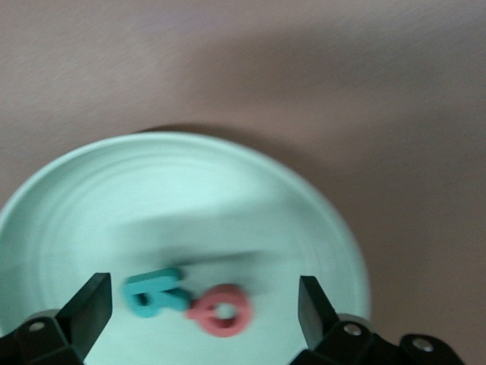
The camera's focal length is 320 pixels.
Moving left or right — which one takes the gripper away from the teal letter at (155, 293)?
Right
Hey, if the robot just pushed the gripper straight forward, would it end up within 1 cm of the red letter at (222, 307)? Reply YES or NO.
NO
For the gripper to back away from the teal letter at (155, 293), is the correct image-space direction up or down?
Up
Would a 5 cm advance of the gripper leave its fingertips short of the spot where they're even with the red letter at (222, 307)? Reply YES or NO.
NO
